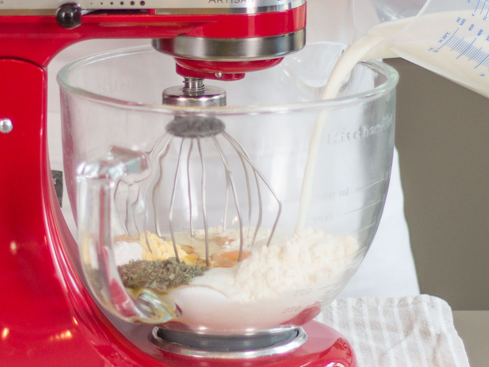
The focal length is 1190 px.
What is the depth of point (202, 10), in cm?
75.3
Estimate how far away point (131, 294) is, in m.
0.757
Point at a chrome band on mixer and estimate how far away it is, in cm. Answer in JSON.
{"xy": [125, 0], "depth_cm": 75.3}
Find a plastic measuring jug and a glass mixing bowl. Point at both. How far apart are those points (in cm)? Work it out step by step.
Plastic measuring jug: pixel (460, 9), depth ≈ 82.7 cm
Glass mixing bowl: pixel (226, 190), depth ≈ 80.5 cm
Gap across the image ≈ 20.5 cm
Depth gap = 82.7 − 80.5 = 2.2 cm
Distance = √(gap across the image² + depth gap²) = √(20.5² + 2.2²) = 20.6 cm
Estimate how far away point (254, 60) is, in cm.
76.6
